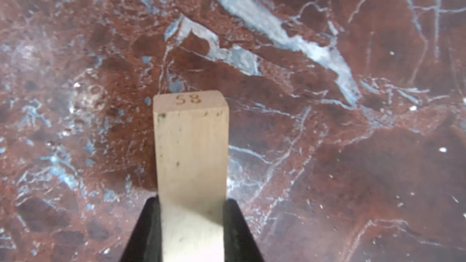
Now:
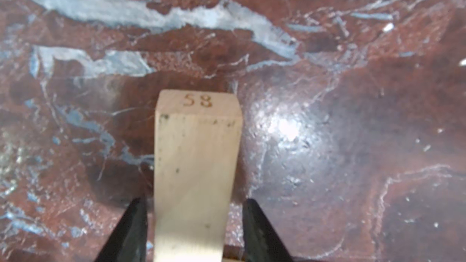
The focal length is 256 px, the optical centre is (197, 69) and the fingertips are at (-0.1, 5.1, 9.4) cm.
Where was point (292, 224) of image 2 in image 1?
[291, 241]
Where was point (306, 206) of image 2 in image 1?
[308, 227]
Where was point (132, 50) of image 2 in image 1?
[253, 52]
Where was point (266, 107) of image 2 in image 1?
[319, 135]
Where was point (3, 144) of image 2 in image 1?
[97, 86]
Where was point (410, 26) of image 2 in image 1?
[424, 113]
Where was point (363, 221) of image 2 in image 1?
[339, 252]
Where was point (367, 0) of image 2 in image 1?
[409, 85]
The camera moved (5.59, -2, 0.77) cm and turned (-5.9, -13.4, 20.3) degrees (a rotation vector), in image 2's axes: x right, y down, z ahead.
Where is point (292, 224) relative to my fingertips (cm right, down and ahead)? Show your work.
Same point in image 1: (291, 241)
Lens distortion: small
Without the rotation = (291, 241) rotated by (5.9, 13.4, -20.3) degrees = (415, 171)
Shift in x = 415 - 292 = 123 px
Pixels from centre = 415 - 197 = 218 px
Depth = (focal length * move right - pixels from centre * move ahead) / shift = (256 * 5.59 - 218 * 0.77) / 123 = (1431.04 - 167.86) / 123 = 1263.18 / 123 = 10.3 cm
Right of the camera ~ 3.8 cm
Down from the camera ~ 5.9 cm
Offset = (right, down, depth) - fingertips = (3.8, 5.9, 10.3) - (-0.1, 5.1, 9.4) = (3.9, 0.8, 0.9) cm
Between the fingers? maybe
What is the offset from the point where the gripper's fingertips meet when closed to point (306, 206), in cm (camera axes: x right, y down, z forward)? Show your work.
Same point in image 1: (308, 227)
Lens distortion: small
Without the rotation = (308, 227) rotated by (5.9, 13.4, -20.3) degrees = (431, 152)
Shift in x = 431 - 306 = 125 px
Pixels from centre = 431 - 197 = 234 px
Depth = (focal length * move right - pixels from centre * move ahead) / shift = (256 * 5.59 - 234 * 0.77) / 125 = (1431.04 - 180.18) / 125 = 1250.86 / 125 = 10.0 cm
Right of the camera ~ 4.2 cm
Down from the camera ~ 5.0 cm
Offset = (right, down, depth) - fingertips = (4.2, 5.0, 10.0) - (-0.1, 5.1, 9.4) = (4.3, -0.1, 0.6) cm
Between the fingers? maybe
